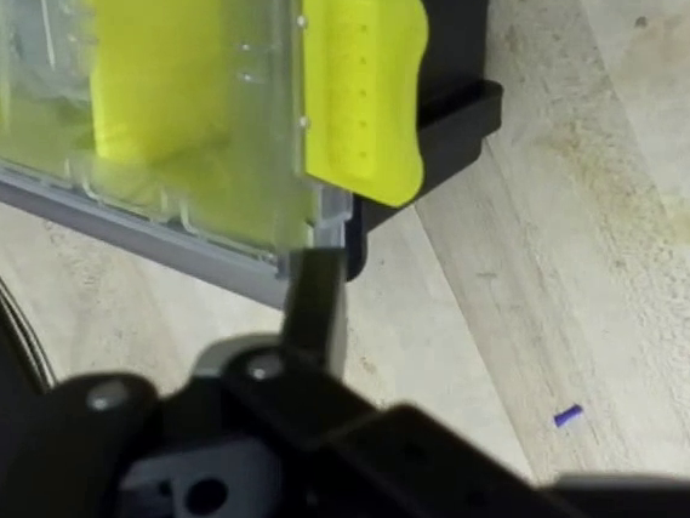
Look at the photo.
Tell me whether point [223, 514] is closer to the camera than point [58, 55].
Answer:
yes
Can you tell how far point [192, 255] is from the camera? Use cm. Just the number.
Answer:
25.1
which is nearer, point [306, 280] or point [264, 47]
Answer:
point [306, 280]
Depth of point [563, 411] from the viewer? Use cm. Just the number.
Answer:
33.7
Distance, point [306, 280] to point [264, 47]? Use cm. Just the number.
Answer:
8.6
